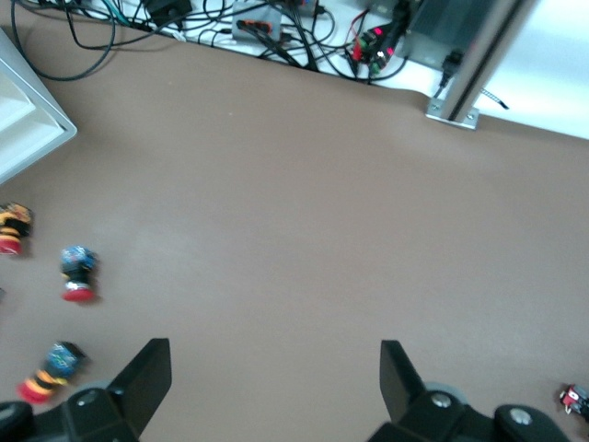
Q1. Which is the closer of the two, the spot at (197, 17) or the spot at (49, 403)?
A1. the spot at (49, 403)

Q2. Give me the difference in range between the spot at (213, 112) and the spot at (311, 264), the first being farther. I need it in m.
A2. 0.099 m

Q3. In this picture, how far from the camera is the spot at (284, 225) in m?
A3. 0.545 m

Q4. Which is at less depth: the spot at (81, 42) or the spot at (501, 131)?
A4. the spot at (501, 131)

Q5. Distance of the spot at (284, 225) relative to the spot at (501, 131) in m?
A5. 0.382 m

